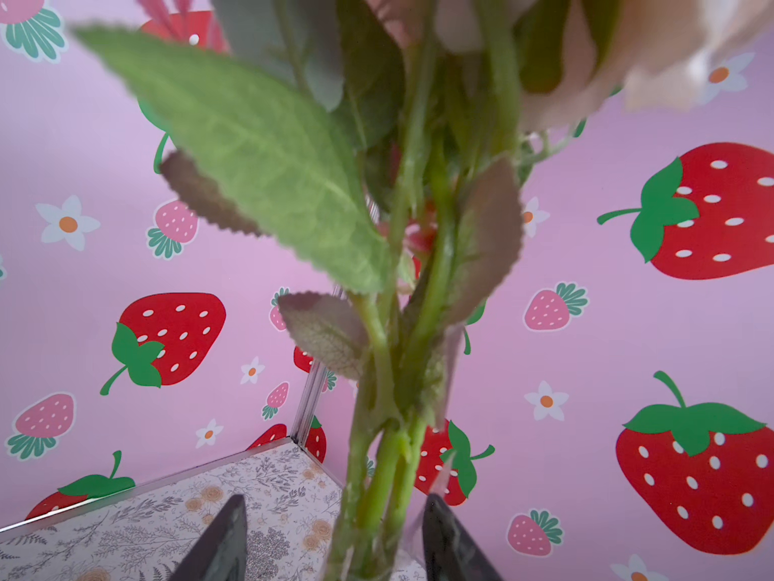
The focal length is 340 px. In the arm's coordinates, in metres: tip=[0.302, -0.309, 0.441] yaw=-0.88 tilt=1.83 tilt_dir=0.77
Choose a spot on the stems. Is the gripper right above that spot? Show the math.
Stems: pixel (382, 472)
Spot straight below the gripper: (339, 505)
Offset right in the image: about 0.007 m
Offset up in the image: about -0.006 m (measured in the arm's xy plane; from this camera angle, the point appears above the landing spot)
Image right, in the arm's axes = (cos(yaw), sin(yaw)) = (cos(-0.88), sin(-0.88)) = (0.637, -0.771)
Image up, in the arm's axes = (-sin(yaw), cos(yaw)) = (0.771, 0.637)
Move = offset right * image right + offset up * image up = 0.007 * (0.637, -0.771) + (-0.006) * (0.771, 0.637) = (0.000, -0.009) m
Target = tip + move = (0.302, -0.309) + (0.000, -0.009) = (0.302, -0.318) m
Length of the move = sqrt(0.000^2 + (-0.009)^2) = 0.009 m
Lined up (within 0.02 m)? 0.009 < 0.02, so yes
